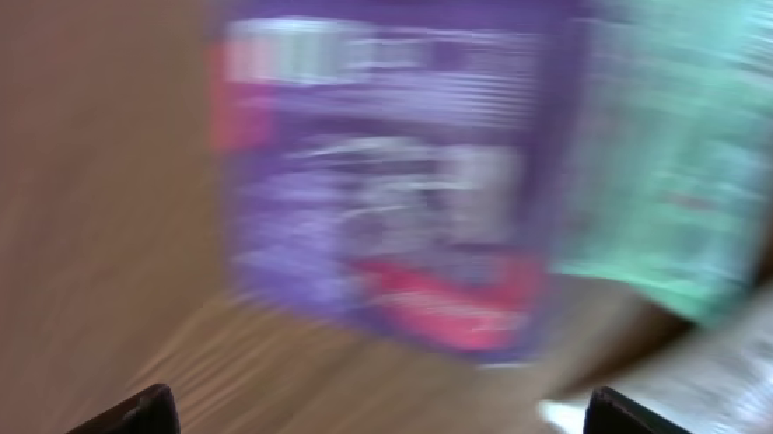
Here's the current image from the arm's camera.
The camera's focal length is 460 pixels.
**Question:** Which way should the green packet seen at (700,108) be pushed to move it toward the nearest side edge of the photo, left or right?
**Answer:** Right.

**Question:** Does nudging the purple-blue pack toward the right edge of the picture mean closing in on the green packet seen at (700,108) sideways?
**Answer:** Yes.

